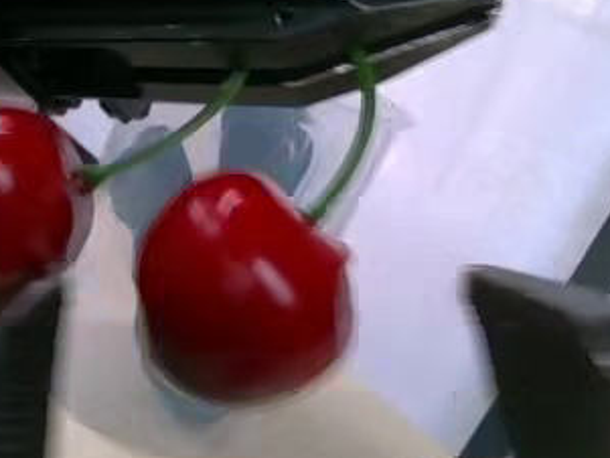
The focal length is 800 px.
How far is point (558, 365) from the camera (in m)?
0.078
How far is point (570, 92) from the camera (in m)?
0.751
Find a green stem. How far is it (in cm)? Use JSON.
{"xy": [361, 61], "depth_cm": 10.3}
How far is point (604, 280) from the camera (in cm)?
70.8
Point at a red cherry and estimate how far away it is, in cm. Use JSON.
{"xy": [244, 288], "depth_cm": 9.4}
